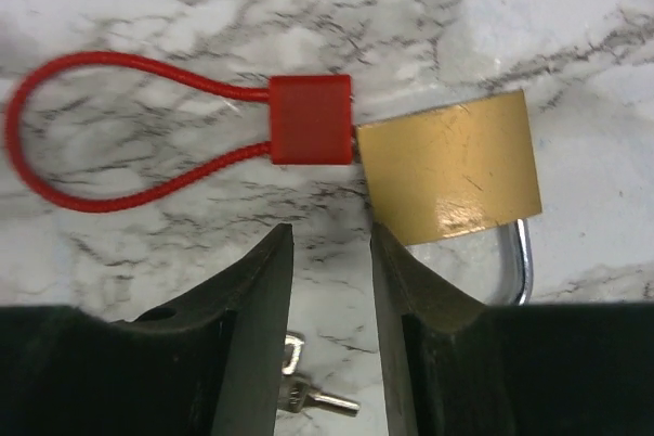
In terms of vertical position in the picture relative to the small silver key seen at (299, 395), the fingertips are further up.
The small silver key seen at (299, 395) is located 8.9 centimetres from the end effector's fingertips.
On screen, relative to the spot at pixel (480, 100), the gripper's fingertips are lower.
